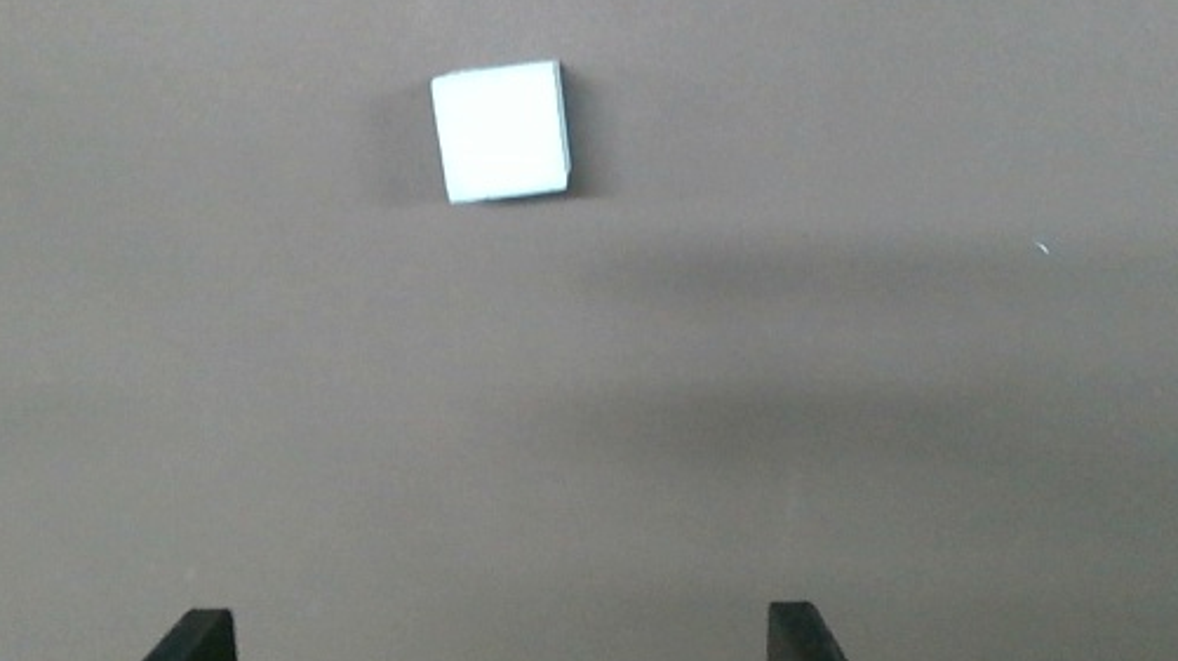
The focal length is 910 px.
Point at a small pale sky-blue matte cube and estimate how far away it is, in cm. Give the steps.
Pixel: (502, 128)
Edge pixels: (494, 69), (510, 195)
Apparent span = sqrt((510 - 494)^2 + (195 - 69)^2) = 127 px
Actual span: about 6.4 cm
Distance from the camera = focal length * actual span / apparent span = 910 * 6.4 / 127 = 45.9 cm
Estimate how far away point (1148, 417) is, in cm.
52.1
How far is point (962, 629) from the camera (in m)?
0.566
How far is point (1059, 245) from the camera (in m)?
0.495
